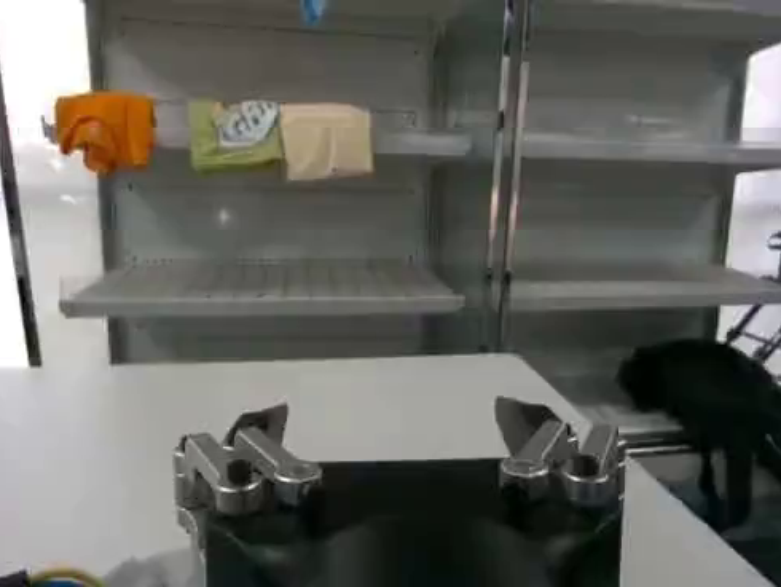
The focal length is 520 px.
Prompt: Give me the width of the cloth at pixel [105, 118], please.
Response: ~18.9 centimetres.

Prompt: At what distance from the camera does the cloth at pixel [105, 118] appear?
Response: ~102.7 centimetres.

